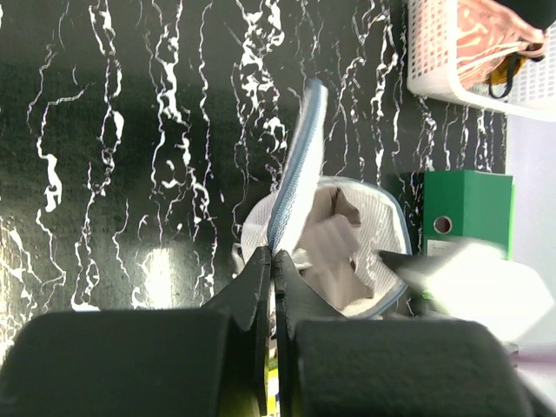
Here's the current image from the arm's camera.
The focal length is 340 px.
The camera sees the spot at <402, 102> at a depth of 21.7 inches.
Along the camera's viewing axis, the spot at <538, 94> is 25.0 inches out.
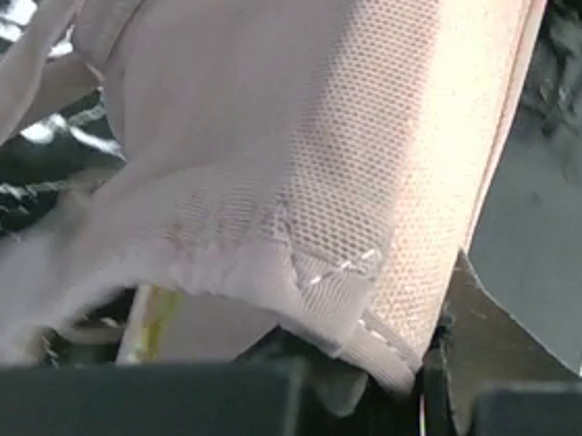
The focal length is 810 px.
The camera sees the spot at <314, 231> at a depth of 3.5 inches.
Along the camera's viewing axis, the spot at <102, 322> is 15.4 inches out.
